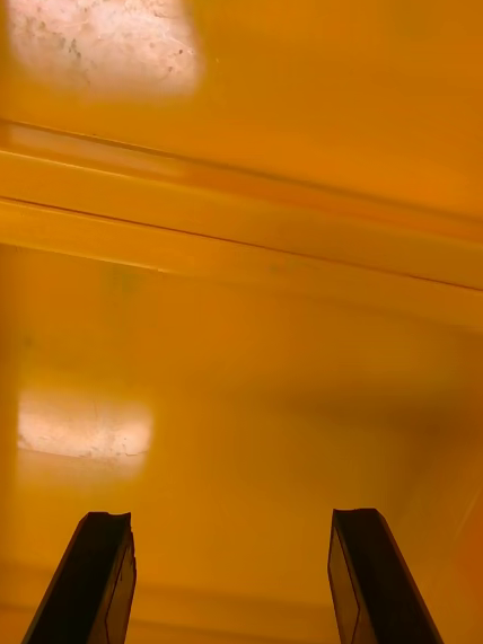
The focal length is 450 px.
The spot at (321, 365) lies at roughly 9.2 in from the camera.
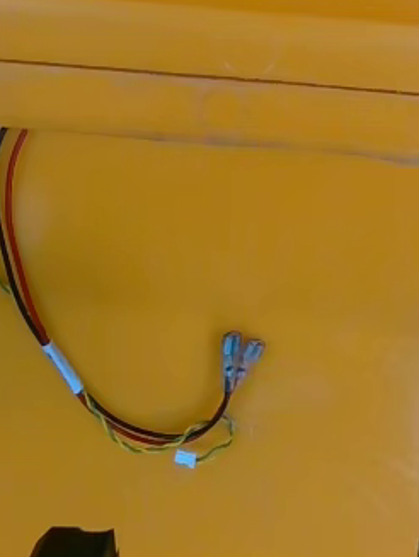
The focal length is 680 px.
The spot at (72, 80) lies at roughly 6.0 in from the camera.
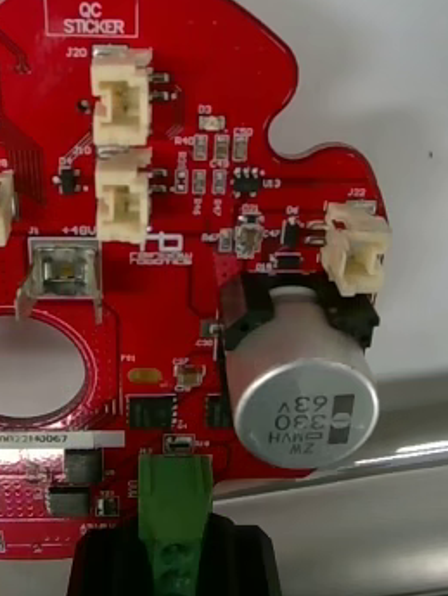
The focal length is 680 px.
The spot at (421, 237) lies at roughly 4.3 in from the camera.
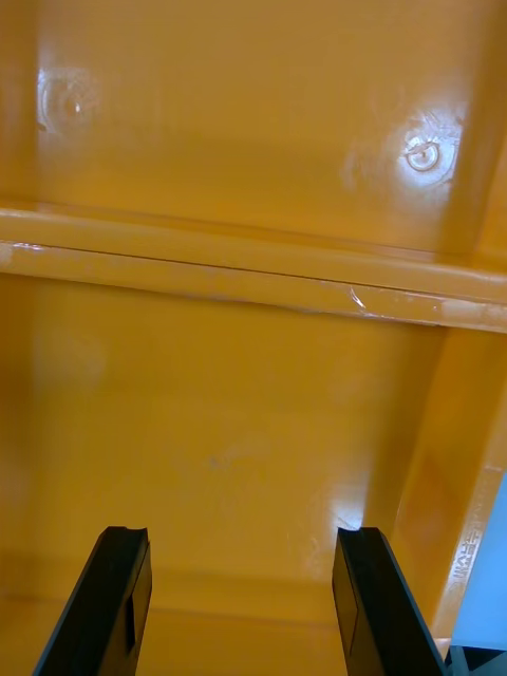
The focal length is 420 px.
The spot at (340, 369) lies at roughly 11.1 in from the camera.
